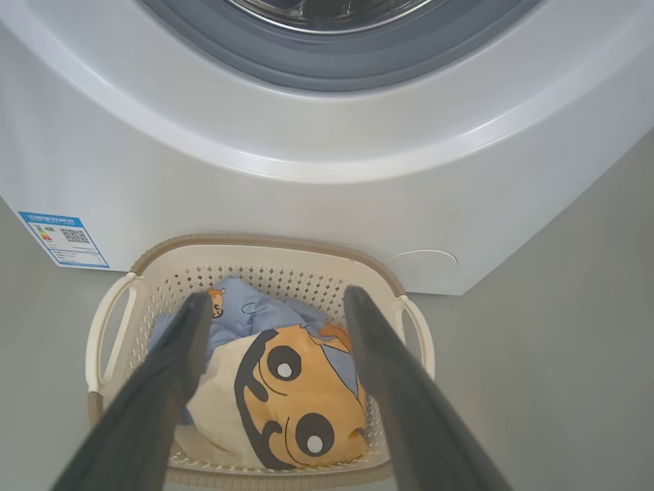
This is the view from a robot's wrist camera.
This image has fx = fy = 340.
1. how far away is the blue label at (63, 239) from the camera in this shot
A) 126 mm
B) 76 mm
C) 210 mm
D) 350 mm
D)
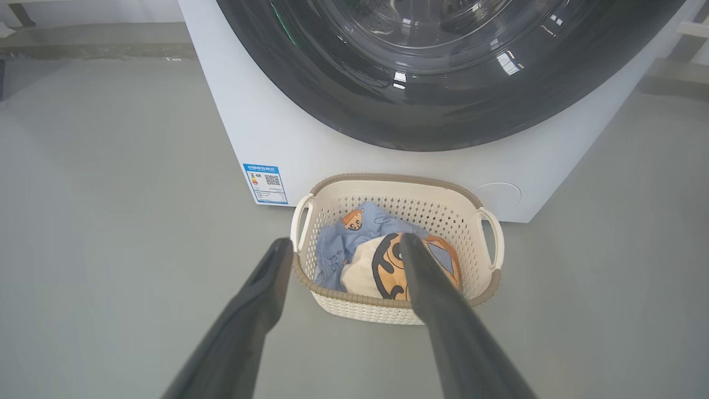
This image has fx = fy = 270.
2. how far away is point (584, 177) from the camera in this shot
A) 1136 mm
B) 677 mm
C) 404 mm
B)
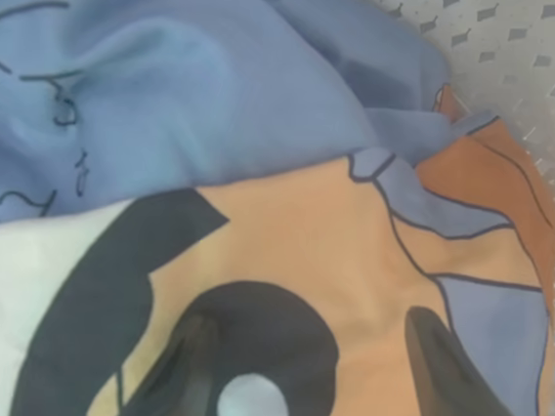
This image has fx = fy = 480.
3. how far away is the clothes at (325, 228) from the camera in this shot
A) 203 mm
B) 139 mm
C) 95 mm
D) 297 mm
C)
